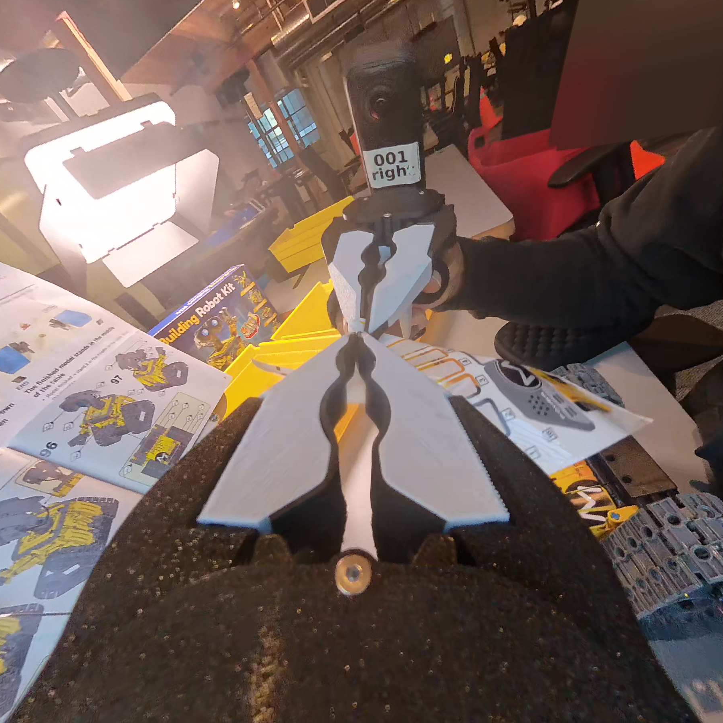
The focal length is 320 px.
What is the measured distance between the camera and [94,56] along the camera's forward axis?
3.128m

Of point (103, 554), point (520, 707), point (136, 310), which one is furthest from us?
point (136, 310)

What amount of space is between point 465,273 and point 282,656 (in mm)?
338

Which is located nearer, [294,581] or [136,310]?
[294,581]

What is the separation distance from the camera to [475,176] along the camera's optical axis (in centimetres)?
100.5

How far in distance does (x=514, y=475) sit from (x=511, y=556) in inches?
0.76

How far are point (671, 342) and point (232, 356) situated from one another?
76.0 cm

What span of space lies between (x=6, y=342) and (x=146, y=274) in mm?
374

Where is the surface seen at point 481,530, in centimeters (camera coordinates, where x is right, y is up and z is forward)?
(2.3, -3.3, 6.2)

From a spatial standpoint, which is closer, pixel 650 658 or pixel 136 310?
pixel 650 658

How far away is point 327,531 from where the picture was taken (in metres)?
0.358

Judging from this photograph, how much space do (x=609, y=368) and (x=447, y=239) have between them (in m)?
0.317

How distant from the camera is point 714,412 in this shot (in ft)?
0.889

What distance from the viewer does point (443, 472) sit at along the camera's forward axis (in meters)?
0.073

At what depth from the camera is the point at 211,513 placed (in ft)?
0.211

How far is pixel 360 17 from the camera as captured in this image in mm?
4899

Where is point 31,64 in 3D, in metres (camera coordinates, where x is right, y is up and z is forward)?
(-1.592, 1.429, 1.604)

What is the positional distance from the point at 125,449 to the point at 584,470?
39.4cm

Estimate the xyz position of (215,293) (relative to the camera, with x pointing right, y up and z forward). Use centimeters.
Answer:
(-31.0, 14.3, 69.0)

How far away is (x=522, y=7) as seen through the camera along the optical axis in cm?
413.1

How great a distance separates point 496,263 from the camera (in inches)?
13.73

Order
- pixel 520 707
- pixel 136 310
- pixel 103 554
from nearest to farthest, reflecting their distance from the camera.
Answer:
pixel 520 707
pixel 103 554
pixel 136 310
